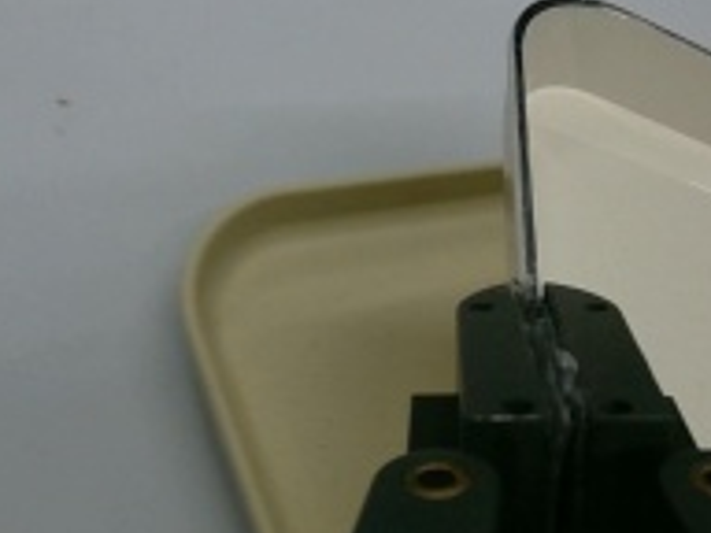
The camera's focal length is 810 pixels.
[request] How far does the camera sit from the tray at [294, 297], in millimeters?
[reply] about 283 millimeters
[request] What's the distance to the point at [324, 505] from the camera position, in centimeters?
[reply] about 22.8 centimeters
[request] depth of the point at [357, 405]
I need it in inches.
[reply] about 9.8 inches
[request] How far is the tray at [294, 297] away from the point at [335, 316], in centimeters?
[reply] about 1.8 centimeters
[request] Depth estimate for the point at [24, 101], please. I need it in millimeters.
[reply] about 331 millimeters
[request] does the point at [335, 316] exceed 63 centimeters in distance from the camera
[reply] no
